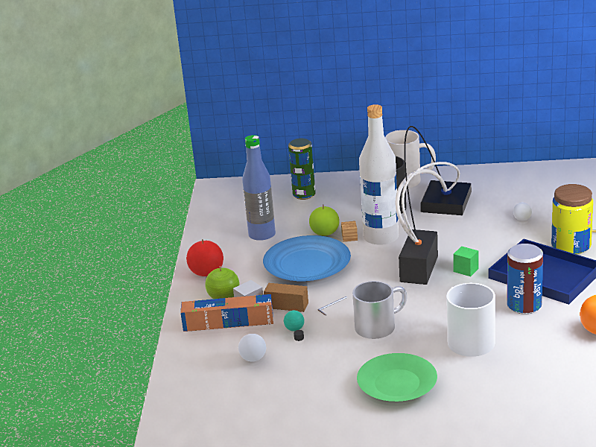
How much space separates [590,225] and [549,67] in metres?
0.517

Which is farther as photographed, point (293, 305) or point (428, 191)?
point (428, 191)

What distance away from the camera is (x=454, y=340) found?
87.96 inches

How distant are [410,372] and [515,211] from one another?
584mm

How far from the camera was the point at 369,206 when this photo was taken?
256.8 cm

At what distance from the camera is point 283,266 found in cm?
255.1

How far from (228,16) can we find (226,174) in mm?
410

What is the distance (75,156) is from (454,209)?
8.387 ft

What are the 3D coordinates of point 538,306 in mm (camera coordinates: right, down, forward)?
(457, 158, 2335)

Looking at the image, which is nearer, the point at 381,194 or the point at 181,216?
the point at 381,194

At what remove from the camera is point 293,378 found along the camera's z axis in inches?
87.32

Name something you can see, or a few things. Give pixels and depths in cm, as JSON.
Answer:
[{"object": "box", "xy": [226, 313], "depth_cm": 235.7}, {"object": "bottle", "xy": [258, 193], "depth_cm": 260.4}]

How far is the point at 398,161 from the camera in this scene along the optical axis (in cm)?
271.1

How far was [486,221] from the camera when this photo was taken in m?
2.656

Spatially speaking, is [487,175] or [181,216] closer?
[487,175]

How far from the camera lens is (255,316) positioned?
2.364 meters

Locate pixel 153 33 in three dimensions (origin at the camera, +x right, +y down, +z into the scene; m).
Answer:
(-0.597, -0.784, 5.054)

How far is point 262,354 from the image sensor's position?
2253 millimetres
